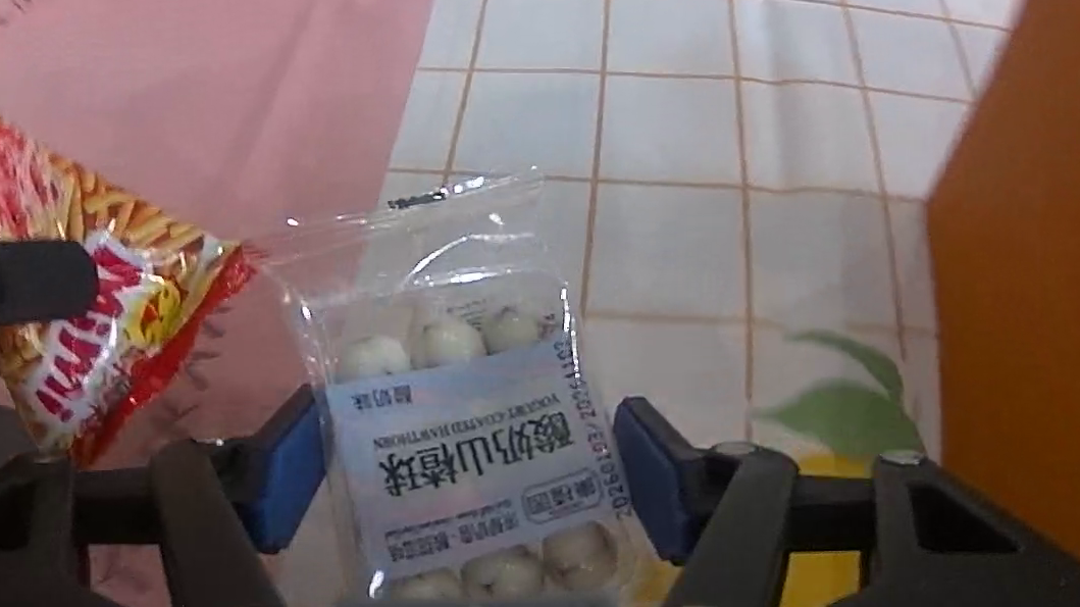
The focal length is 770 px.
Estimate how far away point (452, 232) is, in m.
0.146
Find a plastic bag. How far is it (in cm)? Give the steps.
Location: (468, 444)
Endpoints: (326, 444), (581, 372)
Size in the image = √((581 − 326)² + (444 − 372)²) = 265 px
Actual size ≈ 4.7 cm
Distance from the camera = focal length × actual size ÷ size in the image = 770 × 4.7 ÷ 265 = 13.7 cm
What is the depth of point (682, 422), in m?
0.201
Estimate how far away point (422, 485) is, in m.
0.122
